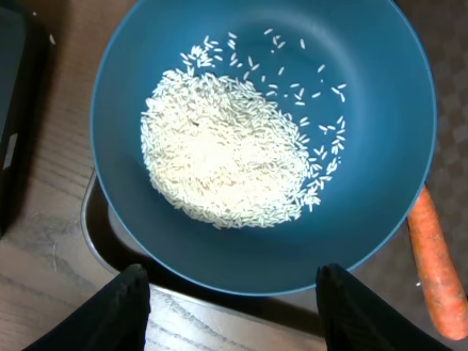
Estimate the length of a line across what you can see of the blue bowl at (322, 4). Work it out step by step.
Real span ≈ 19.9 cm
Opposite edges: (91, 131), (435, 131)
Span in the image = 435 - 91 = 344 px
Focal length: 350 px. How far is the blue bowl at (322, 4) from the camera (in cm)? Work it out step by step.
Distance = focal length · real span / span in the image = 350 · 19.9 / 344 = 20.2 cm
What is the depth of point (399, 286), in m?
0.274
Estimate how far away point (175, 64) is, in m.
0.227
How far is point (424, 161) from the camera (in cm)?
20.8
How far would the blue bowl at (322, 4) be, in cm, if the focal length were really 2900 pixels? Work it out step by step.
Distance = focal length · real span / span in the image = 2900 · 19.9 / 344 = 167.8 cm
